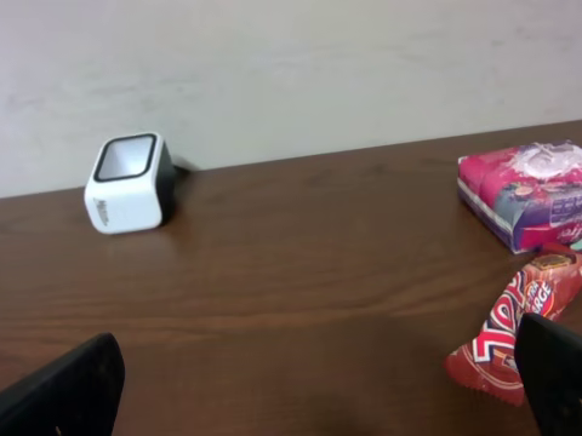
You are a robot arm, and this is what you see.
* **pixel [575, 366] compared to the pale wall at [311, 61], nearer:** Pixel [575, 366]
* **pixel [357, 384] range from camera:** 27.0 centimetres
* **lens-to-pixel [319, 63] distance:** 52.8 centimetres
